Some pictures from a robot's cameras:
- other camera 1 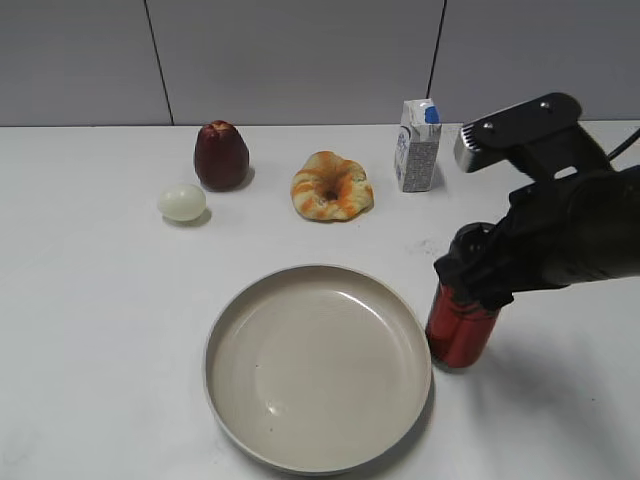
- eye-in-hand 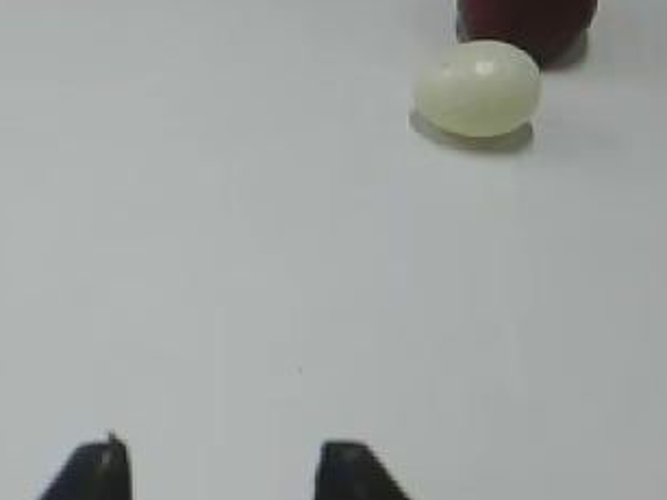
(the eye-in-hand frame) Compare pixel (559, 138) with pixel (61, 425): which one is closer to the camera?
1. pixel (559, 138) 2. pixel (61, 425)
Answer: 2.
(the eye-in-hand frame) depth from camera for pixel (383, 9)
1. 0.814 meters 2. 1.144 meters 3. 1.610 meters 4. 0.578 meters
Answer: 4.
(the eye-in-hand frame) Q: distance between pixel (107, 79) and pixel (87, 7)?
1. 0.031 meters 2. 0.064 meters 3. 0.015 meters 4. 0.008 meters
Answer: 2.
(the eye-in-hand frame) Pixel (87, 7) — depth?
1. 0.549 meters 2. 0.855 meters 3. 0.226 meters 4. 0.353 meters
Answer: 1.
